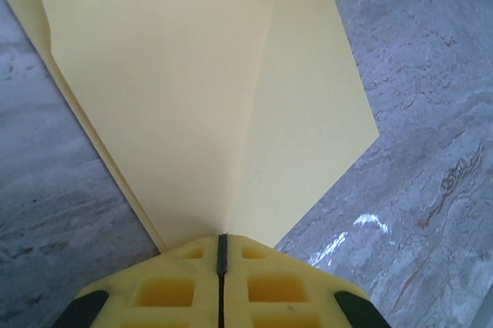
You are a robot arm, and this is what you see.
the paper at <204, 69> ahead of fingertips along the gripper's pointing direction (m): 0.02
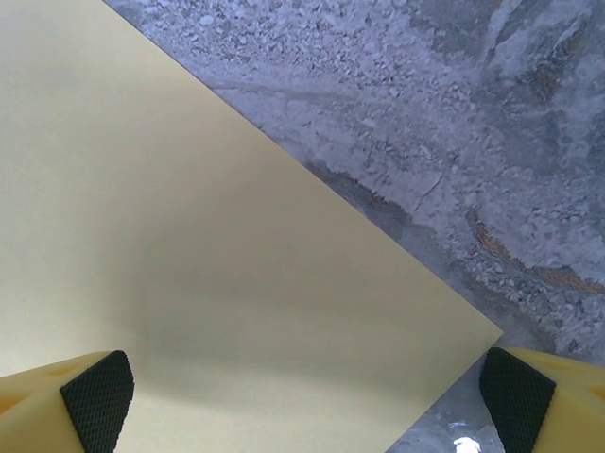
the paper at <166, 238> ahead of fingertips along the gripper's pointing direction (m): 0.02
